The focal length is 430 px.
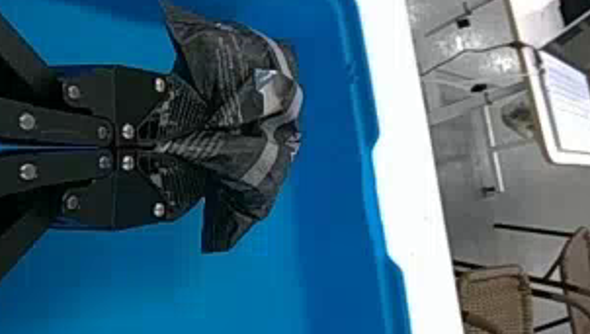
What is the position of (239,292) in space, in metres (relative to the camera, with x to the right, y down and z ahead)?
(-0.035, 0.081, 0.284)

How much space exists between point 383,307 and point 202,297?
0.365ft

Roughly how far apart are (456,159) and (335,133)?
5.949 feet

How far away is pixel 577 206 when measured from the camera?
9.739ft

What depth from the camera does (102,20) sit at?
26.0 centimetres

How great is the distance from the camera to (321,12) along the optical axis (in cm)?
29.8

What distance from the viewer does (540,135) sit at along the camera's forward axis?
34.14 inches

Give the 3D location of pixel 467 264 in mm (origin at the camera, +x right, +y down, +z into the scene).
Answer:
(708, 401, 1687)

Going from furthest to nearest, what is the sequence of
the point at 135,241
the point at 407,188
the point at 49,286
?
the point at 407,188 → the point at 135,241 → the point at 49,286

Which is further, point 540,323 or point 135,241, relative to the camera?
point 540,323

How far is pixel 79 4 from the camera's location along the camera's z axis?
251 mm

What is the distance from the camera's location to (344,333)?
28.4 centimetres

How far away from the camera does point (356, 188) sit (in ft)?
0.919

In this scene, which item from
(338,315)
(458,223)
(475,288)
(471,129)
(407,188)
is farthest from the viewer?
(471,129)

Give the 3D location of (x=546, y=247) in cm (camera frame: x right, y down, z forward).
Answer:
(151.3, 48.8, 242.2)

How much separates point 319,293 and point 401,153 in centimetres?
18.4

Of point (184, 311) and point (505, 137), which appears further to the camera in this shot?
point (505, 137)

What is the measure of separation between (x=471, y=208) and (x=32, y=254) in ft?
6.527

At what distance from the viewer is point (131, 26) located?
0.271m

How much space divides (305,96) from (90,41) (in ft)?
0.462

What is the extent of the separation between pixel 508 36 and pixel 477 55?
61.9cm

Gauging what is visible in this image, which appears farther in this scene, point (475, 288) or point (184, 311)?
point (475, 288)

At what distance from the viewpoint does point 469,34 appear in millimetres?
2376
